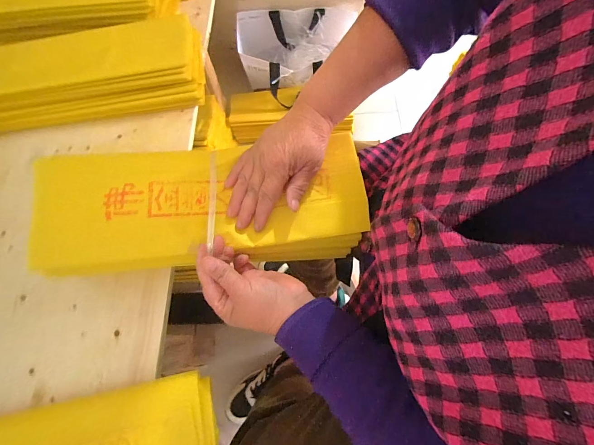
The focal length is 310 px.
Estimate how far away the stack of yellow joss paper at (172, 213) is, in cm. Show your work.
Edge pixels: (31, 220), (365, 192)
Real span ≈ 39.6 cm
Span in pixels = √((365 − 31)² + (220 − 192)²) = 335 px
Depth = focal length × real span / span in pixels = 310 × 39.6 / 335 = 36.6 cm
